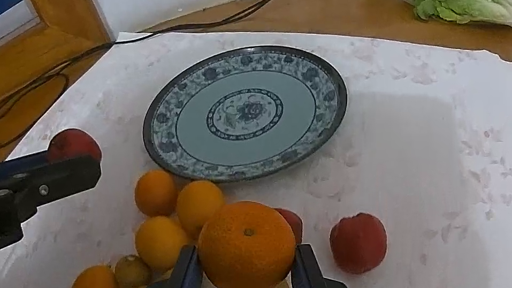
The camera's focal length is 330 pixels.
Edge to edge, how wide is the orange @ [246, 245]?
1.3 in.
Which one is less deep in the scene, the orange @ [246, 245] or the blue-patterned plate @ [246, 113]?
The orange.
